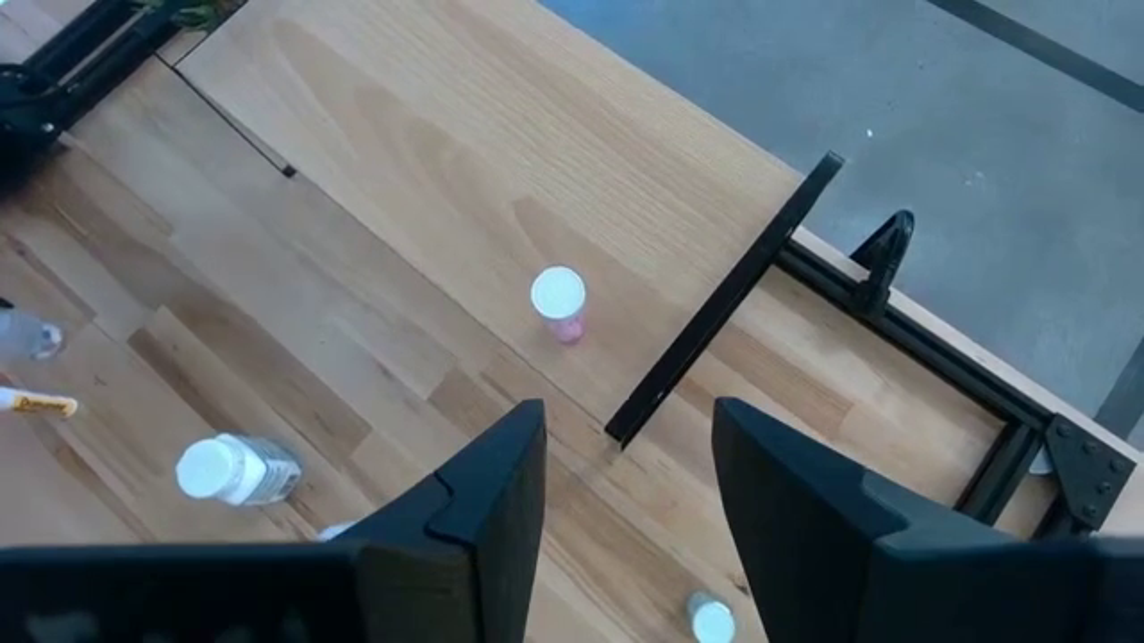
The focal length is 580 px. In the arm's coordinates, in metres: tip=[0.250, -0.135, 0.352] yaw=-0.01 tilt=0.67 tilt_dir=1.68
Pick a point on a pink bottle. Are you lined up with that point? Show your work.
Pink bottle: at (558, 299)
Spot straight below the gripper: (639, 485)
Error right in the image: about -0.038 m
Error up in the image: about 0.080 m
Image right, in the arm's axes = (cos(yaw), sin(yaw)) = (cos(-0.01), sin(-0.01)) = (1.000, -0.010)
Image up, in the arm's axes = (-sin(yaw), cos(yaw)) = (0.010, 1.000)
Move = error right * image right + error up * image up = -0.038 * (1.000, -0.010) + 0.080 * (0.010, 1.000) = (-0.037, 0.080) m
Goal = tip + move = (0.250, -0.135) + (-0.037, 0.080) = (0.213, -0.055) m
Distance to move = sqrt((-0.037)^2 + 0.080^2) = 0.088 m
Lined up (within 0.02 m)? 0.088 >= 0.02, so no
